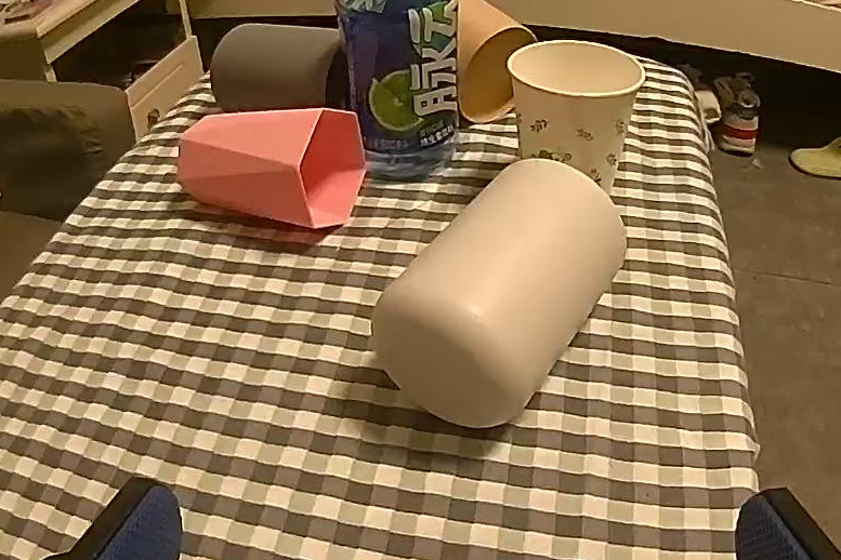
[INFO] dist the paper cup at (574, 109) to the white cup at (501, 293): 5 in
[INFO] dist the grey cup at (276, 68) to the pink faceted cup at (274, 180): 4 in
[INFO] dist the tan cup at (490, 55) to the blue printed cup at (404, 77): 4 in
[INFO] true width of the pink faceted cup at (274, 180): 2 in
